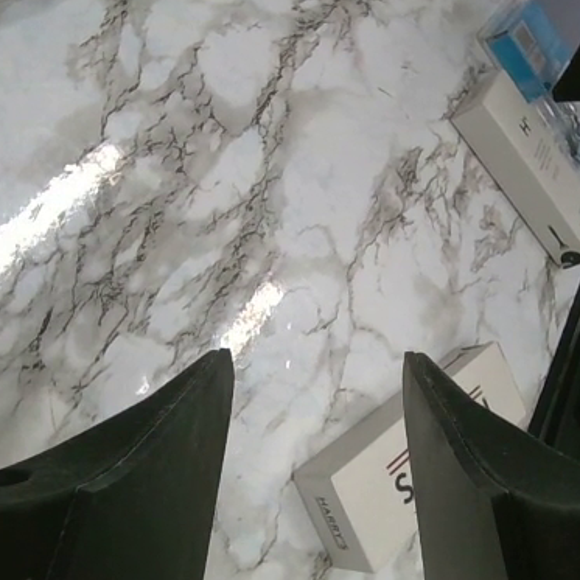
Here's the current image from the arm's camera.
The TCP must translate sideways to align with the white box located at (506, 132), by 133 mm to the right.
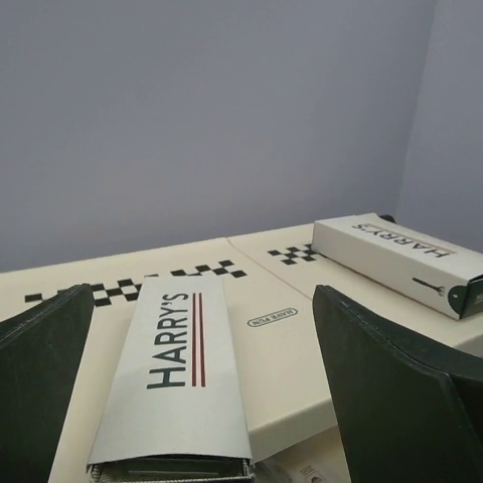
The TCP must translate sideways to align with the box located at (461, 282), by 179 mm to the right.
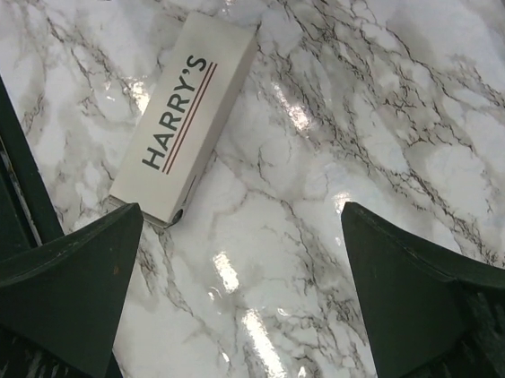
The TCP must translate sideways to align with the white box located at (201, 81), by 35 mm to the left.
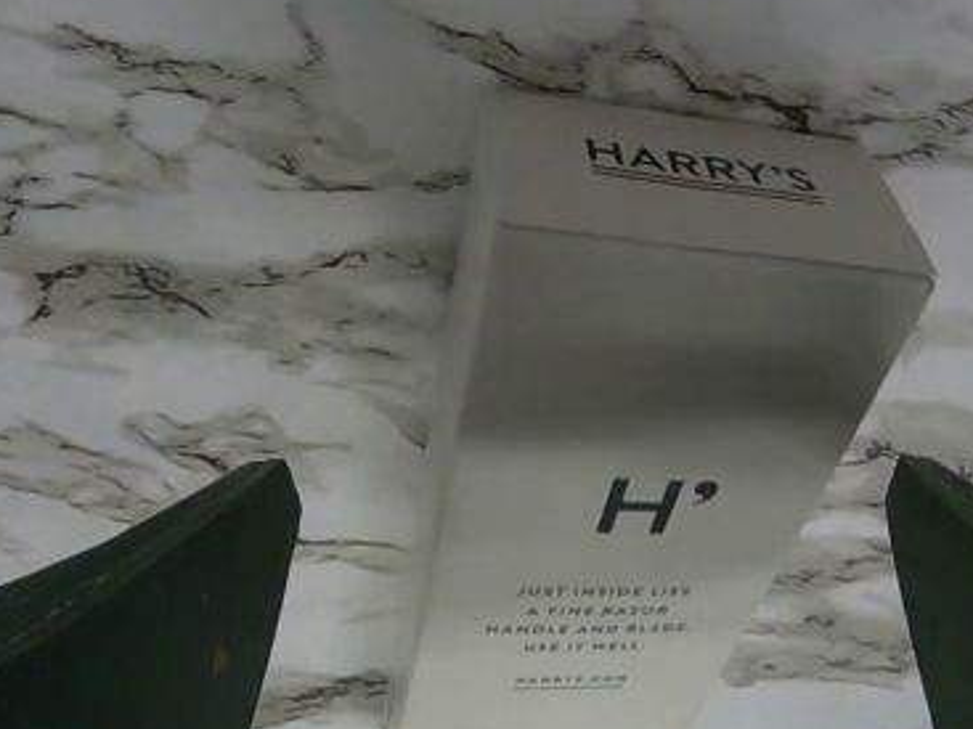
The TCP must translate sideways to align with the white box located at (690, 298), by 13 mm to the right.
